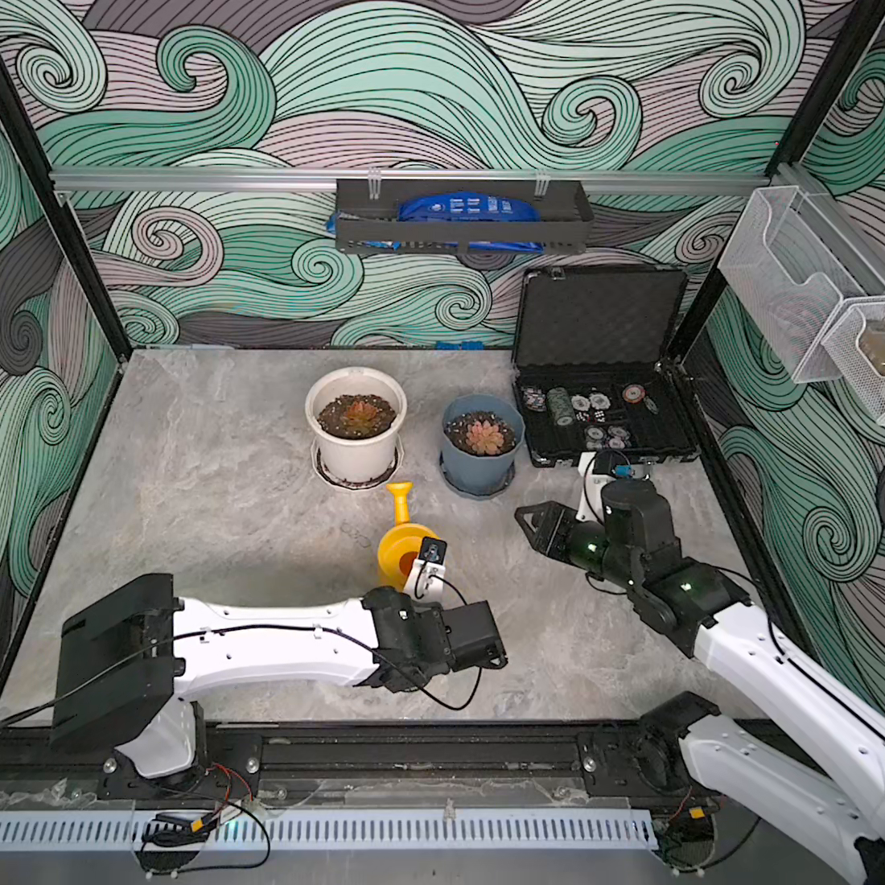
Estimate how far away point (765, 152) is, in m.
0.956
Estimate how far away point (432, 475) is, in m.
1.034
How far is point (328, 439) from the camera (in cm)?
91.6
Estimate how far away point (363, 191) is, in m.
0.960
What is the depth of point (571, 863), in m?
1.299
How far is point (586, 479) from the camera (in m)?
0.725
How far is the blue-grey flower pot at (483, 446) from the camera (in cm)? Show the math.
Actual span ≈ 17.5 cm
Edges: (483, 395), (483, 497)
Apparent span = 497 - 395 = 102 px
Focal length ≈ 580 px
Depth = focal length * actual span / apparent span = 580 * 17.5 / 102 = 99.5 cm
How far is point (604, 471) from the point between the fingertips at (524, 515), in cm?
14.2
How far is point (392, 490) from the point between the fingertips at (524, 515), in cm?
19.8
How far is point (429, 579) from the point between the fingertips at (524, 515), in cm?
20.1
